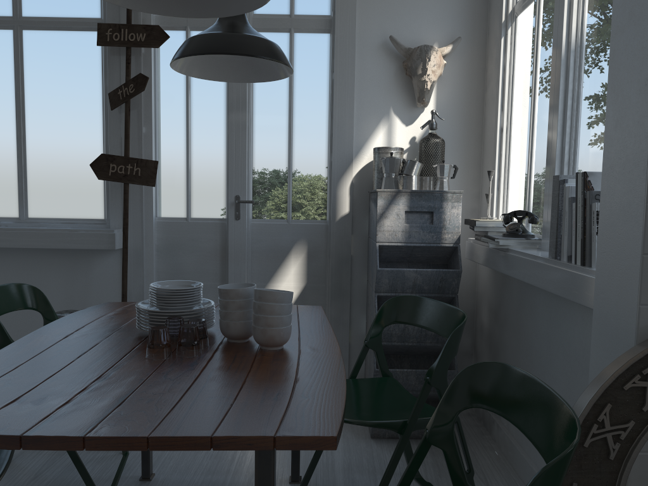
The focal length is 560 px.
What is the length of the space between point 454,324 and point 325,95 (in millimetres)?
2144

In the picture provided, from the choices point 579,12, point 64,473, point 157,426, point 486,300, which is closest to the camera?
point 157,426

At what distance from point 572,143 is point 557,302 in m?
0.74

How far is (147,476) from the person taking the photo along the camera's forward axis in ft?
9.45

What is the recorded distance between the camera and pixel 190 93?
3.94m

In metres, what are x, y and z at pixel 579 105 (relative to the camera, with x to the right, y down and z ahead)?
(1.17, -0.67, 2.57)

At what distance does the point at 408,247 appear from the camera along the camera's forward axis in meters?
3.35

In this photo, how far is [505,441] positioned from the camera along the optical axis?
324 centimetres

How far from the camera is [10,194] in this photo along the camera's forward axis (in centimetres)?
400

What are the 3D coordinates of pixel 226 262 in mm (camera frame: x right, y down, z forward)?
(-703, 70, 4033)

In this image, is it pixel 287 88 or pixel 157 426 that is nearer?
pixel 157 426

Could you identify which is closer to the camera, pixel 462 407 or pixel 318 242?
pixel 462 407

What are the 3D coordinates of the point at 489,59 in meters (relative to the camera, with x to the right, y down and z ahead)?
(1.12, -1.31, 3.79)

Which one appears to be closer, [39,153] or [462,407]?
[462,407]

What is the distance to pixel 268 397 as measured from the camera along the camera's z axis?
4.90ft

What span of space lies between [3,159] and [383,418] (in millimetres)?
3328

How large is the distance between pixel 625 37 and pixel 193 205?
296cm

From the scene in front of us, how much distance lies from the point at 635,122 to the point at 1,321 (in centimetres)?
410

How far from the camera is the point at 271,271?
404 centimetres

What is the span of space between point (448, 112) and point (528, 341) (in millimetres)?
1721

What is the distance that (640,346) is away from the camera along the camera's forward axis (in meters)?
1.61

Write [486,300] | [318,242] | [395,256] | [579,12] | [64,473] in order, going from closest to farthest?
[579,12] → [64,473] → [395,256] → [486,300] → [318,242]

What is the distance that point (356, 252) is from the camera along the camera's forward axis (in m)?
3.98
